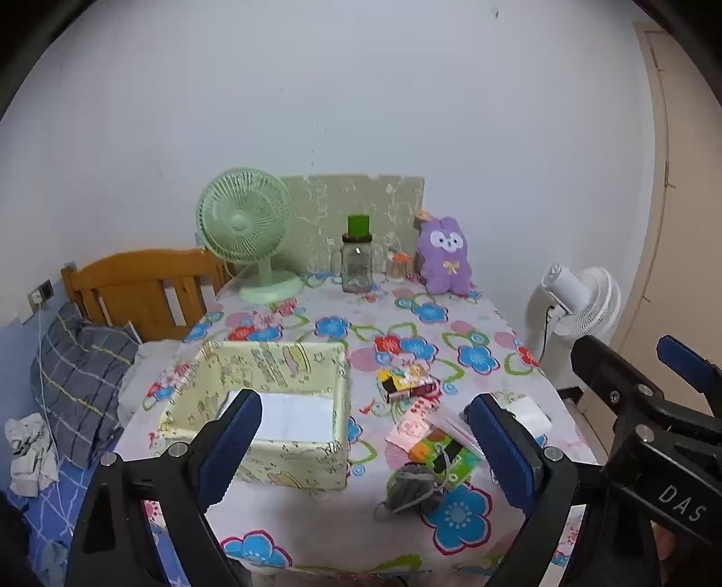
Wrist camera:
- How far does point 335,97 sit from point 336,117 (cm)? Reply in plain English.
- It comes to 6.1 centimeters.
- Depth to point 353,348, please. Give it in cm. Reply in plain English.
- 50.3 centimeters.
- what is distance between point 414,171 and point 353,348
Give it in cm. Reply in plain English.
- 50.6 centimeters
- Tell me if point 197,305 is farther away than point 336,117.
- yes
- Estimate the camera's range to point 405,273. Give it in cm. Reply in plain English.
- Depth: 75.6 centimeters.
- Would you say point 294,118 sits under 30 centimeters away from the camera?
- no
- Give the depth of point 414,171 relative to the camera. Give it in cm. Reply in plain English.
- 67.4 centimeters from the camera.
- Please report the distance between the lens and point 335,97. Give it in cm. Reply in plain English.
- Roughly 55.8 centimeters from the viewpoint.
